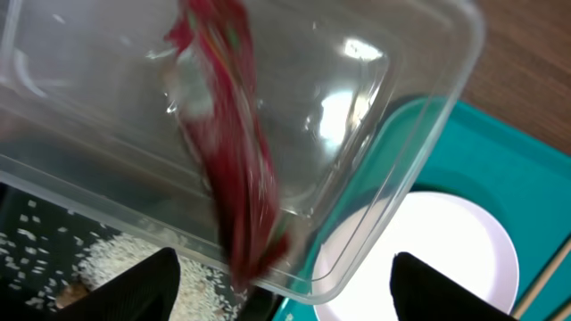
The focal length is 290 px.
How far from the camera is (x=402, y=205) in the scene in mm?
256

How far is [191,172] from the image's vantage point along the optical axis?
26.4cm

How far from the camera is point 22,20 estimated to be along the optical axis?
9.20 inches

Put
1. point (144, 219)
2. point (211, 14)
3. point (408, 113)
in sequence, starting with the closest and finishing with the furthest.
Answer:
point (211, 14)
point (408, 113)
point (144, 219)

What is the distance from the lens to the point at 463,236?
26.9 cm

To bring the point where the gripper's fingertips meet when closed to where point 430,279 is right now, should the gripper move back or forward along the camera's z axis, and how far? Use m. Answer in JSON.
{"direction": "back", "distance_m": 0.023}

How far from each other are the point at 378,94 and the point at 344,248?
14.1 centimetres

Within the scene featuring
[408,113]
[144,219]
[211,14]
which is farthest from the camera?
[144,219]

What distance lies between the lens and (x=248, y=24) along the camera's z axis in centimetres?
23.5

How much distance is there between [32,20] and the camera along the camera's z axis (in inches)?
9.20

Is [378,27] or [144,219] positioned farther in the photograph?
[144,219]

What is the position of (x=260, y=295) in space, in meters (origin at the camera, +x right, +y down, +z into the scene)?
(-0.027, 0.134, 0.287)

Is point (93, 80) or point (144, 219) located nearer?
point (93, 80)

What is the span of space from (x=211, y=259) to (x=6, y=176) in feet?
0.66

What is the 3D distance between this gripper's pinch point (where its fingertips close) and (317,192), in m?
0.17

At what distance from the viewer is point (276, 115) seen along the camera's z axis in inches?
9.90

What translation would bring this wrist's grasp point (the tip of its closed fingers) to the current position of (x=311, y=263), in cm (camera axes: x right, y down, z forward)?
(2.4, 6.1, 17.2)

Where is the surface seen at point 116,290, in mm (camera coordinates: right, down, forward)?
(-38, 29, 65)

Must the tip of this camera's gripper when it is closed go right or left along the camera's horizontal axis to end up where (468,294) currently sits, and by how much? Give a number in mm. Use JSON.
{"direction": "right", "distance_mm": 42}

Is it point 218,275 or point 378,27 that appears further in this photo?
point 218,275

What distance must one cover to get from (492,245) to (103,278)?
373mm

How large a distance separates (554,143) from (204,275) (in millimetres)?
350

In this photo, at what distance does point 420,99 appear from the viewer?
249 mm

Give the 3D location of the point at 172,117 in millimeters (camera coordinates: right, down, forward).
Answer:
(-100, -39, 252)

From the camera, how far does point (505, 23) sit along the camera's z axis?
239mm

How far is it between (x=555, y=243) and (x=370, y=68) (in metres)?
0.25

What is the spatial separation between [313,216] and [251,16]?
18.1 centimetres
